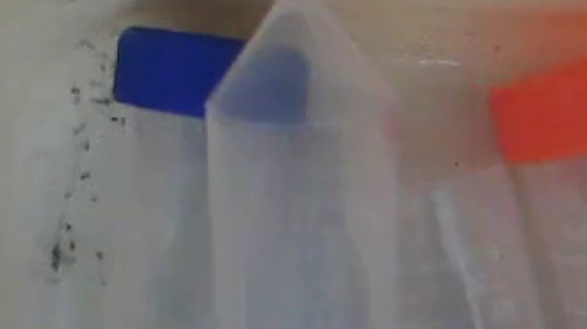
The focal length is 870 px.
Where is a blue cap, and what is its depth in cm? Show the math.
Position in the image: (168, 70)
Edge pixels: (171, 112), (181, 33)
Apparent span = sqrt((181 - 171)^2 + (112 - 33)^2) = 80 px
True span ≈ 1.4 cm
Depth = focal length * true span / apparent span = 870 * 1.4 / 80 = 15.2 cm
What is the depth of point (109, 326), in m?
0.178
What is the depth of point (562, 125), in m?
0.152
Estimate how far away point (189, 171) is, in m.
0.172
